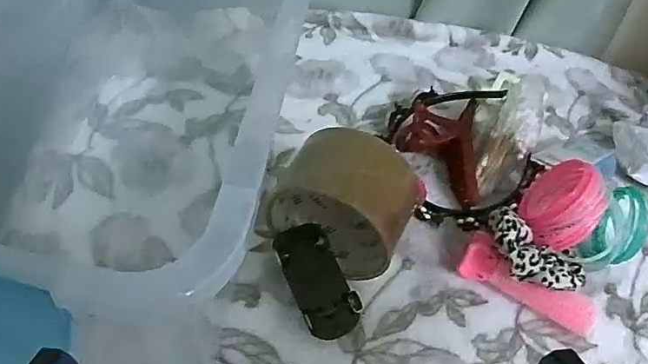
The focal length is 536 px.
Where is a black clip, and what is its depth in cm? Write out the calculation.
Location: (314, 288)
Opposite edges: (291, 228), (344, 334)
Span in the image = √((344 − 291)² + (334 − 228)²) = 119 px
Real span ≈ 7.4 cm
Distance = focal length × real span ÷ span in the image = 536 × 7.4 ÷ 119 = 33.3 cm
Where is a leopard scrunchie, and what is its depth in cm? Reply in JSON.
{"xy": [531, 258], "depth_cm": 31.3}
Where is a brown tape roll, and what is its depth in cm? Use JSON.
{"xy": [353, 202], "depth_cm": 29.7}
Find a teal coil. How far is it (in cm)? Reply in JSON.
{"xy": [622, 224], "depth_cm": 33.5}
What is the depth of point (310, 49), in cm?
50.0
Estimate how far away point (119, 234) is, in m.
0.362
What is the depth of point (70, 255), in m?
0.348
